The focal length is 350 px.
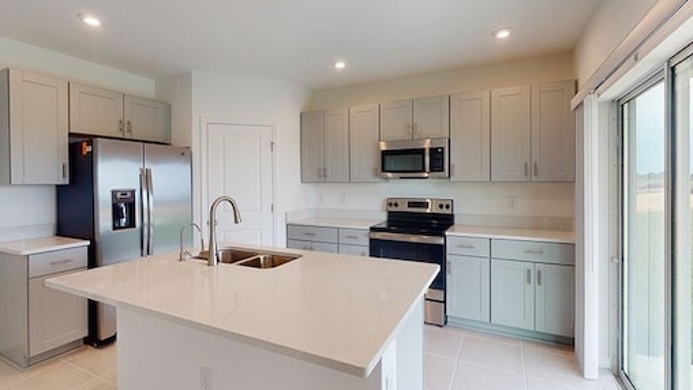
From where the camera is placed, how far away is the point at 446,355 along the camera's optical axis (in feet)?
9.07

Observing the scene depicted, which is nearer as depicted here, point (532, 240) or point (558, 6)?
point (558, 6)

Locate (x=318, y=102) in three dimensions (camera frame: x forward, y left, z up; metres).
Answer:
(4.44, 0.36, 1.19)

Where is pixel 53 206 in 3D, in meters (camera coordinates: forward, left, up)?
(3.06, 2.60, -0.10)

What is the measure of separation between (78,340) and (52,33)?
243 centimetres

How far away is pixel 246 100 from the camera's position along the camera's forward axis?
3824 mm

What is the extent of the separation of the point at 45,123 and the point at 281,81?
221cm

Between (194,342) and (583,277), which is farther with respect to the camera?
(583,277)

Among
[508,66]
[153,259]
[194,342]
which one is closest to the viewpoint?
[194,342]

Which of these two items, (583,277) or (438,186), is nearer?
(583,277)

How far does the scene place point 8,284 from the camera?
265cm

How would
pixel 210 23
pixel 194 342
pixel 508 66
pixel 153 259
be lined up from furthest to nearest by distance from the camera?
pixel 508 66
pixel 210 23
pixel 153 259
pixel 194 342

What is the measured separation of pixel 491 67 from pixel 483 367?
107 inches

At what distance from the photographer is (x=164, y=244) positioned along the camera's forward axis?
10.7 ft

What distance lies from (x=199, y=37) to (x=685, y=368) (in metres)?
3.54

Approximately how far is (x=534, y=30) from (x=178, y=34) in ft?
8.97

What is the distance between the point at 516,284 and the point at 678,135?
170cm

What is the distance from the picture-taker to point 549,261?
2.86 m

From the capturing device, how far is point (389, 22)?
2480 millimetres

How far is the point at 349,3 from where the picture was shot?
7.22ft

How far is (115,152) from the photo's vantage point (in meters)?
2.87

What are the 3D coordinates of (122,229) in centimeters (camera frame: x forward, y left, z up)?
(296, 192, -29)

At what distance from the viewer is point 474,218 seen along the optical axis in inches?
143
